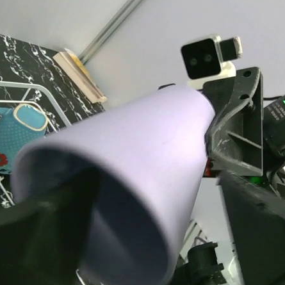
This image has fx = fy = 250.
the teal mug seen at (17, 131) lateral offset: 8 inches to the left
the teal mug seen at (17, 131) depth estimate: 15 inches
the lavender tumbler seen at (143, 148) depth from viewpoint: 4 inches
